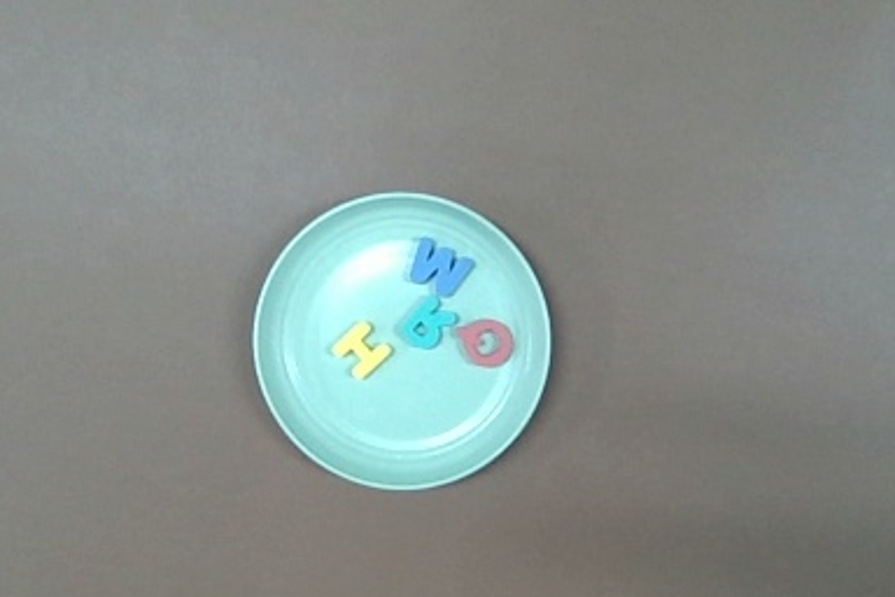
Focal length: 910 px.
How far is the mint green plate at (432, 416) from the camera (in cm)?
61.3
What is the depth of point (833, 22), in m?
0.585
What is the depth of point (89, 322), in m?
0.638
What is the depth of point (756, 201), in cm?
60.6
